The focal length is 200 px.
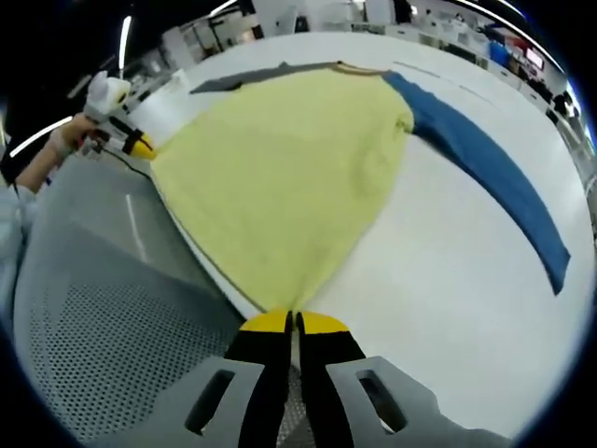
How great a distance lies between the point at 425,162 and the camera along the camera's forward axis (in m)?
0.157

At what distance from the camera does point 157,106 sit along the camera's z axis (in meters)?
0.577

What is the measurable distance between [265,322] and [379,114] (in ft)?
0.807

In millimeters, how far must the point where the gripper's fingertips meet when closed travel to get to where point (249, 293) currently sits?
46

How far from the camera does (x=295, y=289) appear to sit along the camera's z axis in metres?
0.130

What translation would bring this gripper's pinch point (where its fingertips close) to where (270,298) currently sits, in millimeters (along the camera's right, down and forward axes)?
(-28, -4, 3)

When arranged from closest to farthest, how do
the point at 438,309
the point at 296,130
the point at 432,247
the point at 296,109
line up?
the point at 438,309 < the point at 432,247 < the point at 296,130 < the point at 296,109

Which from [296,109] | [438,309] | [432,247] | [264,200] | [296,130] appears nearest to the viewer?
[438,309]

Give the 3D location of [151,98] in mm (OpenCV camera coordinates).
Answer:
(-973, -858, 868)

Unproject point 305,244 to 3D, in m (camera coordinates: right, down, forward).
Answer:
(0.008, 0.014, 0.145)

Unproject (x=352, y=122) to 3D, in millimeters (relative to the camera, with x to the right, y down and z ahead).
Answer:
(67, -119, 203)

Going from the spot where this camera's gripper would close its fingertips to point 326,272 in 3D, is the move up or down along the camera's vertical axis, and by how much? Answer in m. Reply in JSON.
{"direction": "up", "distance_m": 0.023}

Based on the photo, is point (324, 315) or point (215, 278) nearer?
point (324, 315)

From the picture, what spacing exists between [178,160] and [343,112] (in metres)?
0.244

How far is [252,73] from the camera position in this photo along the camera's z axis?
1.326 feet

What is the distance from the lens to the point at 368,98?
22.7cm

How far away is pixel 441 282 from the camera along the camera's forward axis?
0.350 ft

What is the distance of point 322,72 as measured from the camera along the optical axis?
309mm

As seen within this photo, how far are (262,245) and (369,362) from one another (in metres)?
0.116

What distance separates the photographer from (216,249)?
0.162 m

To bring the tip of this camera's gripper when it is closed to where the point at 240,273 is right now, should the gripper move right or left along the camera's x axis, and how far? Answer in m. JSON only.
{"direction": "left", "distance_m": 0.053}

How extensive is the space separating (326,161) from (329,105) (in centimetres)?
11.6

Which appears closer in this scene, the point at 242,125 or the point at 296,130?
the point at 296,130

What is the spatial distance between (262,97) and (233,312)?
0.327 metres

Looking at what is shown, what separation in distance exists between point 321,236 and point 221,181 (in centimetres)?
12.7

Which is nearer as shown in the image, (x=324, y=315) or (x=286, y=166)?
(x=324, y=315)

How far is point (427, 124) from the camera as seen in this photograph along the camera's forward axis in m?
0.173
